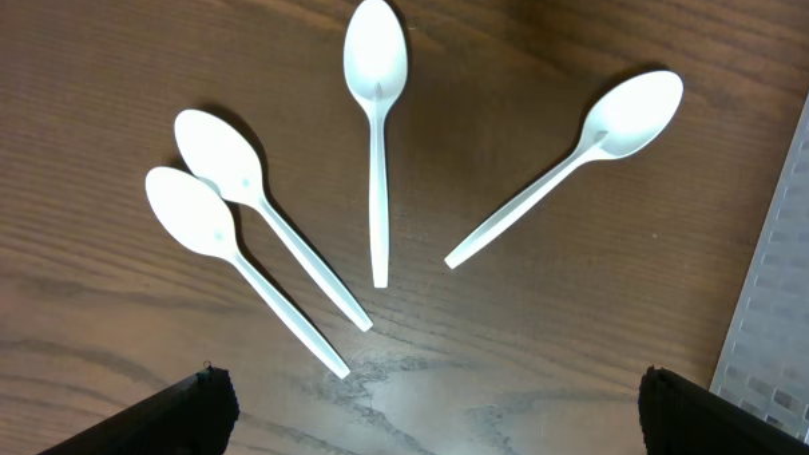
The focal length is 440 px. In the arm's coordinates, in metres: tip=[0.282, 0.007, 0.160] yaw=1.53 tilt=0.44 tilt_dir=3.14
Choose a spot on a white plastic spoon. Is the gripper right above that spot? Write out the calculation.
White plastic spoon: at (376, 48)
Spot straight below the gripper: (435, 290)
Offset right in the image ≈ -0.035 m
Offset up in the image ≈ 0.143 m
Image right, in the arm's axes = (cos(yaw), sin(yaw)) = (cos(1.53), sin(1.53)) = (0.041, 0.999)
Image up, in the arm's axes = (-sin(yaw), cos(yaw)) = (-0.999, 0.041)
Move = offset right · image right + offset up · image up = -0.035 · (0.041, 0.999) + 0.143 · (-0.999, 0.041) = (-0.144, -0.029) m
Target = tip + move = (0.282, 0.007) + (-0.144, -0.029) = (0.138, -0.022) m
Distance to move = √((-0.144)² + (-0.029)²) = 0.147 m
Lined up (within 0.02 m)? 0.147 ≥ 0.02, so no
